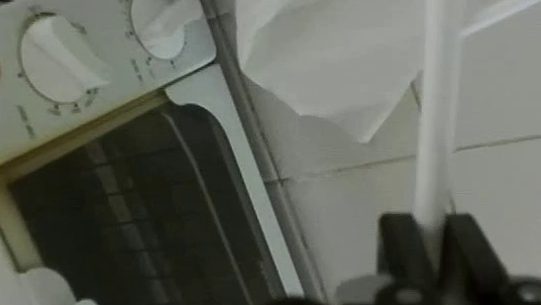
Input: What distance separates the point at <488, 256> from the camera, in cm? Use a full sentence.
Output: Along the camera's viewing axis, the point at <488, 256> is 14.3 cm out.
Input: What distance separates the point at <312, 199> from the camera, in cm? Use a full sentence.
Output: Along the camera's viewing axis, the point at <312, 199> is 48.1 cm out.
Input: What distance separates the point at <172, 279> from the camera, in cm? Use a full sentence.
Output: Along the camera's viewing axis, the point at <172, 279> is 49.1 cm out.
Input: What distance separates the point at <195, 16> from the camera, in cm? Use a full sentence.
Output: Along the camera's viewing axis, the point at <195, 16> is 41.5 cm out.
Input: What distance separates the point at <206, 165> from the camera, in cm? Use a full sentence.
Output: Along the camera's viewing axis, the point at <206, 165> is 43.5 cm out.
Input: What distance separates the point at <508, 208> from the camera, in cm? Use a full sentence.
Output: Along the camera's viewing axis, the point at <508, 208> is 41.3 cm out.
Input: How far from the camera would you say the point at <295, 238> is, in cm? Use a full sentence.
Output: The depth of the point at <295, 238> is 49.9 cm.
